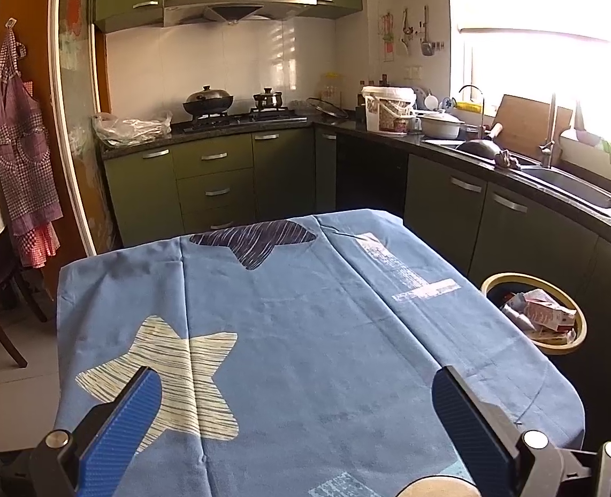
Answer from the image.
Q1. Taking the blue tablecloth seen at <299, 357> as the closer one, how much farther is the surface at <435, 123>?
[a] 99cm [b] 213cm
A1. a

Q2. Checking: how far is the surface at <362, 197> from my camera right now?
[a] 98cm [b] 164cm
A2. b

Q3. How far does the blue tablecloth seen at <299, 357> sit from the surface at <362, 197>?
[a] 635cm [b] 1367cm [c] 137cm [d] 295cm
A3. c

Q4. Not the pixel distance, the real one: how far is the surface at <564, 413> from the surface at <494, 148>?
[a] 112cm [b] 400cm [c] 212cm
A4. a

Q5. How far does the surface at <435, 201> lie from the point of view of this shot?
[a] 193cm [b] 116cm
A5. b

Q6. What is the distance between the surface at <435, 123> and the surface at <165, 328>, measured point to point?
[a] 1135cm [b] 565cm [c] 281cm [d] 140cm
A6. d

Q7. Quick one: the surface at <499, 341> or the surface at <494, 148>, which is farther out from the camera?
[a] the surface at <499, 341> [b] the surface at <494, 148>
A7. b

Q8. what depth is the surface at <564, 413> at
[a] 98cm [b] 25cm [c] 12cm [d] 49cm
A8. b

